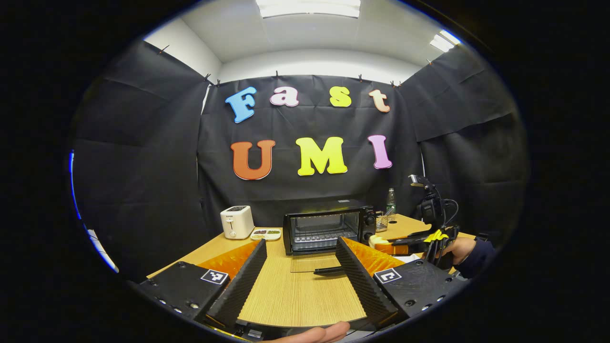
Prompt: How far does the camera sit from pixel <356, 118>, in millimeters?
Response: 1079

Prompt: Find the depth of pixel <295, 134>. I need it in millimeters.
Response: 1014

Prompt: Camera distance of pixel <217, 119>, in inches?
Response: 37.1

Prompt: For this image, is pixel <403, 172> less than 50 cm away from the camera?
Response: no

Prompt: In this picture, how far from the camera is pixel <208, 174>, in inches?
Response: 35.0

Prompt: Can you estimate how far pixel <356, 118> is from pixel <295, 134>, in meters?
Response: 0.522

